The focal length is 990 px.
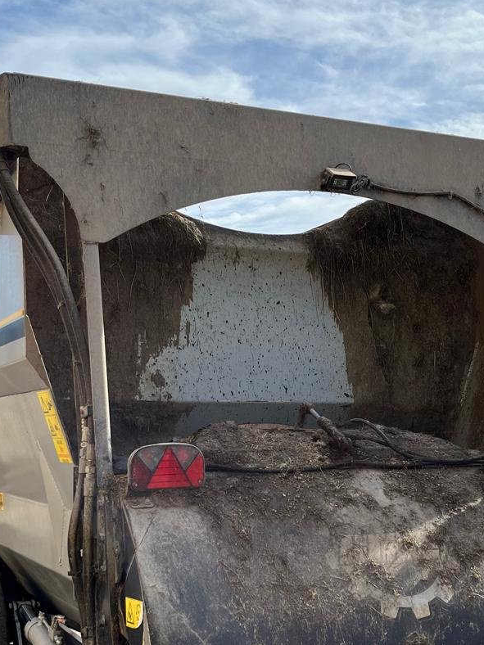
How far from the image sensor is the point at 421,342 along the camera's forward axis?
506cm

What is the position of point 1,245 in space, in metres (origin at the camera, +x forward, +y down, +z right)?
(4.01, -0.30, -0.96)

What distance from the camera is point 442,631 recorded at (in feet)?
10.0

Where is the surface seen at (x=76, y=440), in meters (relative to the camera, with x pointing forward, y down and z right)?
(3.45, 0.41, -0.58)

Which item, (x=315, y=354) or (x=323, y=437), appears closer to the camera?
(x=323, y=437)

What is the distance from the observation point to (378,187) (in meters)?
3.94

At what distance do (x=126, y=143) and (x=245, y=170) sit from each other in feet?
1.55

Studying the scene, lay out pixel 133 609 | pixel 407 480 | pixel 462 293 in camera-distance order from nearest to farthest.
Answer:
pixel 133 609 → pixel 407 480 → pixel 462 293

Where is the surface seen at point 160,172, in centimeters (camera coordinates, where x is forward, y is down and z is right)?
(355, -52, -28)

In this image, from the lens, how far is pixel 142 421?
4655 millimetres

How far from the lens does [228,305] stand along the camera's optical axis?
16.3 feet

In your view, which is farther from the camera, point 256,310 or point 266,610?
point 256,310

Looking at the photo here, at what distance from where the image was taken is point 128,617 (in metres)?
2.95

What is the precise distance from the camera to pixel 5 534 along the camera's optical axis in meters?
4.64

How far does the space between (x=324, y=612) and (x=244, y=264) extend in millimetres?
2389

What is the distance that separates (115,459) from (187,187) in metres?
1.02

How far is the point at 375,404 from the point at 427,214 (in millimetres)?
1325

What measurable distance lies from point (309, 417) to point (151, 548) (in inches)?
78.9

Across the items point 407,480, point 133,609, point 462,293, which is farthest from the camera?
point 462,293

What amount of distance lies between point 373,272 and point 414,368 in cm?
54

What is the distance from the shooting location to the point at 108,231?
3.44 m

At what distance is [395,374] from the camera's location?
5.11 metres
